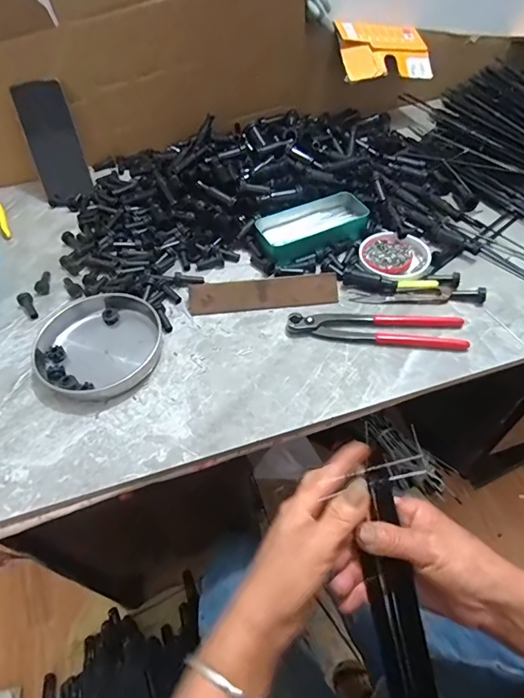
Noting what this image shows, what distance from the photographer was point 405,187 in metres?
0.66

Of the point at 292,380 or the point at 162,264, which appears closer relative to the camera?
the point at 292,380

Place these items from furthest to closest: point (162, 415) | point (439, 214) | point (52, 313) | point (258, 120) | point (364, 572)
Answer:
point (258, 120) → point (439, 214) → point (52, 313) → point (162, 415) → point (364, 572)

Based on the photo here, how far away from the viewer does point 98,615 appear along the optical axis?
3.256 feet

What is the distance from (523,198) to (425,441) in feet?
2.07

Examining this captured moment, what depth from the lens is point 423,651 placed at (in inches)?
13.24

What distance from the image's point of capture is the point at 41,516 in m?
0.40

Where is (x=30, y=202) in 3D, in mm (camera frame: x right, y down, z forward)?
(-391, -248, 723)

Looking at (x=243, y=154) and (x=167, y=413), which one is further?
(x=243, y=154)

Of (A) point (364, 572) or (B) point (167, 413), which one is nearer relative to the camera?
(A) point (364, 572)

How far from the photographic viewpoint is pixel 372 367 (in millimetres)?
471

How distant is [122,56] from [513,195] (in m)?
0.64

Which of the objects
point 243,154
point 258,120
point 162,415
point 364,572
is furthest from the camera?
point 258,120

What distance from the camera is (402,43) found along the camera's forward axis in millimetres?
737

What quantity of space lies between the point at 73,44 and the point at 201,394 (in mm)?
583

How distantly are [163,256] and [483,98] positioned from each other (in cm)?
59.3

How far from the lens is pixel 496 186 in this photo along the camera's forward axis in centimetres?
64.3

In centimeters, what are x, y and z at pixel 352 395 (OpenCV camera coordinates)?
(9.5, 4.9, 44.9)

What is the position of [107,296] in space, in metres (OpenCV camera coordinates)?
(-0.190, -0.065, 0.526)

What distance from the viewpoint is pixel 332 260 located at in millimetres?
563

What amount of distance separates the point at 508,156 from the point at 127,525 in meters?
0.93

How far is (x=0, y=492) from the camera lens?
1.312ft

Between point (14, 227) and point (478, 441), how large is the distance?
3.171 ft
